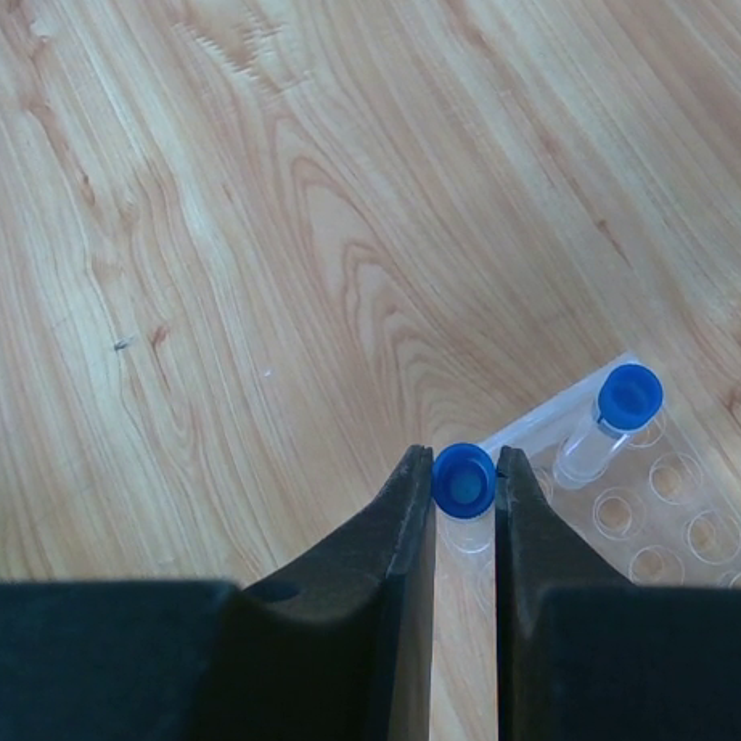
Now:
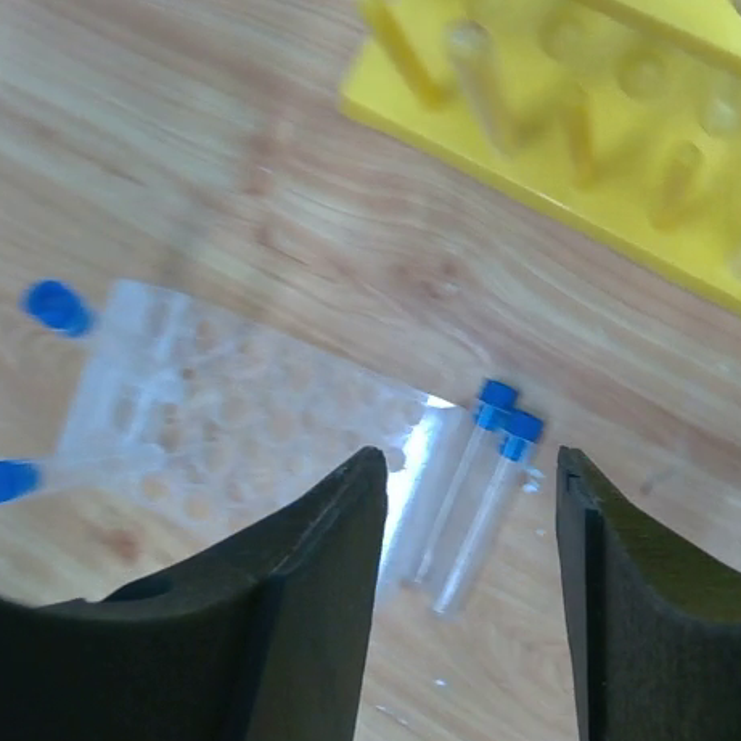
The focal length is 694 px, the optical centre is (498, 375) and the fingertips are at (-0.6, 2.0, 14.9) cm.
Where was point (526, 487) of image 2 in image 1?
out of view
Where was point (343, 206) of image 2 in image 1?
out of view
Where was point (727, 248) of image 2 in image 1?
out of view
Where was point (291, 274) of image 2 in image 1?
[739, 457]
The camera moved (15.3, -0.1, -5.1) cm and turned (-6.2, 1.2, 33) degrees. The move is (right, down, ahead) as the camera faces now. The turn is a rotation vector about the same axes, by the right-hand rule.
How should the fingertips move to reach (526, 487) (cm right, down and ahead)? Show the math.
In image 1: out of view, so can't triangulate
Depth by eye: about 25.8 cm
Right of the camera = (x - centre x) * depth / focal length = (526 - 498) * 25.8 / 694 = 1.0 cm
Down from the camera = (y - centre y) * depth / focal length = (487 - 375) * 25.8 / 694 = 4.2 cm
Offset = (right, down, depth) - fingertips = (1.0, 4.2, 25.8) - (-0.6, 2.0, 14.9) = (1.6, 2.2, 10.9) cm
Between the fingers? no
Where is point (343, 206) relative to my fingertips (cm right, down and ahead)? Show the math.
In image 1: out of view, so can't triangulate
Depth by eye: about 27.4 cm
Right of the camera = (x - centre x) * depth / focal length = (343 - 498) * 27.4 / 694 = -6.1 cm
Down from the camera = (y - centre y) * depth / focal length = (206 - 375) * 27.4 / 694 = -6.7 cm
Offset = (right, down, depth) - fingertips = (-6.1, -6.7, 27.4) - (-0.6, 2.0, 14.9) = (-5.5, -8.7, 12.5) cm
Between the fingers? no
